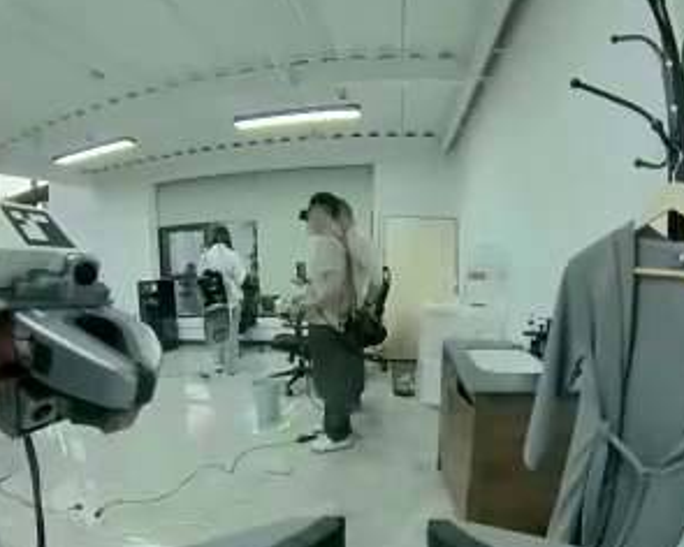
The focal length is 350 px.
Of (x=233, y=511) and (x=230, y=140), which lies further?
(x=230, y=140)

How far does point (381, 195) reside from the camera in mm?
4556

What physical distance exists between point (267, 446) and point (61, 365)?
2.21 m

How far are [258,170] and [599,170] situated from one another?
4.28 metres

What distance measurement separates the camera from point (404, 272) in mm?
4257

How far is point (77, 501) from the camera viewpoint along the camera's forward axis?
1376mm

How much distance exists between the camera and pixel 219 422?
2.42 meters

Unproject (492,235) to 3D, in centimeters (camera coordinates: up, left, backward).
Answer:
(32.7, -117.0, -261.7)

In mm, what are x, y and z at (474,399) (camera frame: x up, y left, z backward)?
(-390, -413, -994)

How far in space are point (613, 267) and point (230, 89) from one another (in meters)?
3.46

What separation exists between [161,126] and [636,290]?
463.9cm

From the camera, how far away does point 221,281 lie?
4267mm

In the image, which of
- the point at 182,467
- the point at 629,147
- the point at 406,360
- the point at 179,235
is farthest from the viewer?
the point at 179,235

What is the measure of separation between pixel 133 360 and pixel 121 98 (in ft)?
13.70

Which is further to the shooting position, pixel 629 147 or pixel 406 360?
pixel 406 360

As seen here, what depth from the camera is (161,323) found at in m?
4.74

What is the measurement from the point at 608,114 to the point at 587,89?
71.3cm

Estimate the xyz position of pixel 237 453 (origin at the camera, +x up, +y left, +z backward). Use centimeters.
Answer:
(-109.5, 67.8, -197.7)

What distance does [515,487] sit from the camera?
93.7 centimetres

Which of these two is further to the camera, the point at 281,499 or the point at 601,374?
the point at 281,499

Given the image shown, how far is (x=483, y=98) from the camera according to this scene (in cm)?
292.2

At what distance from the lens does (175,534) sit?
122.7 cm

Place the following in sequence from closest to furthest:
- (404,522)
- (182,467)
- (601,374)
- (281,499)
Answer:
(601,374)
(404,522)
(281,499)
(182,467)
